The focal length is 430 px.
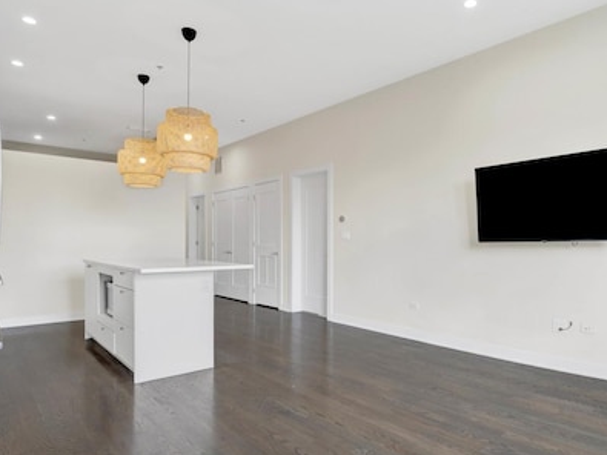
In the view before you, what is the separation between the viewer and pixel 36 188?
21.1 feet

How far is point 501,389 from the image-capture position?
10.1ft

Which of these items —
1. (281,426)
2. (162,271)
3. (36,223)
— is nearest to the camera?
(281,426)

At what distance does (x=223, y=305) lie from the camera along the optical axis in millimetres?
7861

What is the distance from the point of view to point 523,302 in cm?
371

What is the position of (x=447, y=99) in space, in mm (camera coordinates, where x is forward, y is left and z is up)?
(4445, -1585, 1389)

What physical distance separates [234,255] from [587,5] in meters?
6.80

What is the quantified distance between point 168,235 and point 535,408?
19.7 feet

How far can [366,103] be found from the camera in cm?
551

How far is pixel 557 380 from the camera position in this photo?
321 cm

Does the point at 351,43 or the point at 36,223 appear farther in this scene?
the point at 36,223

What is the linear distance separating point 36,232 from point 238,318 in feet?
9.74

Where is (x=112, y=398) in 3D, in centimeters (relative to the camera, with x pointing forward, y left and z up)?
(331, 135, -125)

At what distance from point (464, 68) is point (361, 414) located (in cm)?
352

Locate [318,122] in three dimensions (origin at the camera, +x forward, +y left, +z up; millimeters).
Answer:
(6346, -277, 1550)

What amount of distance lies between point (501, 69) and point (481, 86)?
0.81 feet

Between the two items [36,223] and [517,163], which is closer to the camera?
[517,163]

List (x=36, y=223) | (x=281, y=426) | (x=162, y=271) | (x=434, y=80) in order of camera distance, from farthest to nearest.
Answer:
(x=36, y=223) > (x=434, y=80) > (x=162, y=271) > (x=281, y=426)

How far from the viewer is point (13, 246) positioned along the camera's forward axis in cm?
632

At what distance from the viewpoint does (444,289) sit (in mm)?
4449

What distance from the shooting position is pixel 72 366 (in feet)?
13.9

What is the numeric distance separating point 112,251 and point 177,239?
92 cm

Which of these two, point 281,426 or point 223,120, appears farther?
point 223,120
